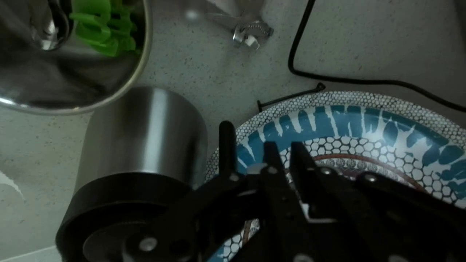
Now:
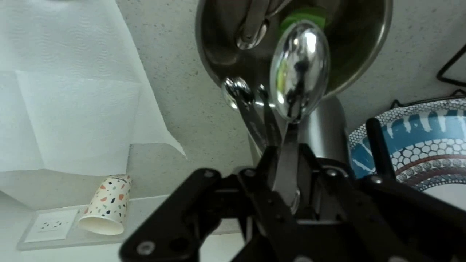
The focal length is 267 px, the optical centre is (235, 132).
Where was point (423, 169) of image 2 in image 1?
hidden
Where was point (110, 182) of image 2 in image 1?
out of view
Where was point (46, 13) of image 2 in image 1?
out of view
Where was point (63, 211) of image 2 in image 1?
out of view
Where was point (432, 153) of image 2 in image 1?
hidden
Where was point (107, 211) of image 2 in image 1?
out of view
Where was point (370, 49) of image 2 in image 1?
[144, 21]
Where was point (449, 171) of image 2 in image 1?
hidden
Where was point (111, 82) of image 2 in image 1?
out of view
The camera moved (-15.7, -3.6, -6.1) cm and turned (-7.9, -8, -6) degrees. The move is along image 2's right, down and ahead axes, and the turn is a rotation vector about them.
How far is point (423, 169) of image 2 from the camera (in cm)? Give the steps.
Match in image 1: hidden, so can't triangulate
Estimated depth ≈ 40.9 cm
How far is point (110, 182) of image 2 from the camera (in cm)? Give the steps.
Match in image 1: out of view, so can't triangulate
Estimated depth ≈ 56.9 cm
